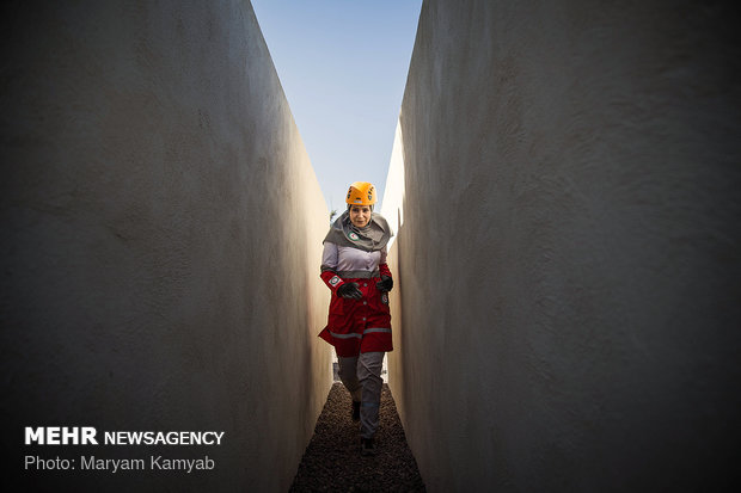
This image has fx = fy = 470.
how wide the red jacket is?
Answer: about 0.48 m
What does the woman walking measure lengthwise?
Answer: about 1.73 m
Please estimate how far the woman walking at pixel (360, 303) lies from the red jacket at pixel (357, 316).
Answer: about 0.08 m
